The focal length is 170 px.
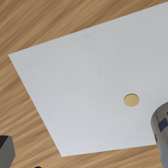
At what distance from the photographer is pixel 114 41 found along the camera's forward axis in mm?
209

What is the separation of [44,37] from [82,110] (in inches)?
4.61

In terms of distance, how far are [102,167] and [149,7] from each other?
0.270 metres

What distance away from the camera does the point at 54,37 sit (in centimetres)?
21.7

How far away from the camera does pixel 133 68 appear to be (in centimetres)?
22.1

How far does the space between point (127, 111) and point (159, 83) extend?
2.32 inches

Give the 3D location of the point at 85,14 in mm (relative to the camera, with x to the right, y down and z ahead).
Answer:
(1, -80, 200)

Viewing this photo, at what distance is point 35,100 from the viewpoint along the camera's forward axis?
26.5cm

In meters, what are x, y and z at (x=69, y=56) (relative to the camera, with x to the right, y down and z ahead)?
(-0.019, -0.036, 0.226)

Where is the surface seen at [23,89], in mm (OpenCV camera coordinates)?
(-91, 8, 259)

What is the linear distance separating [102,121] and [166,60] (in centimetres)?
12.6

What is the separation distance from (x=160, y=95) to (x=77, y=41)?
0.132 meters

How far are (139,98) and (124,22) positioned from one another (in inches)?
4.11

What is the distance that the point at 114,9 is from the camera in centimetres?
19.3

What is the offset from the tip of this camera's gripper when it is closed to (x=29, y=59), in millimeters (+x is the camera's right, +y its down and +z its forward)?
(-77, -68, 144)

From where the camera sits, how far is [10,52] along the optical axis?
0.235 meters

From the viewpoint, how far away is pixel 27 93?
0.860ft

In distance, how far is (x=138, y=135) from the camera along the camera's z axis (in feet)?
0.881

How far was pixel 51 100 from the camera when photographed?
0.261 metres
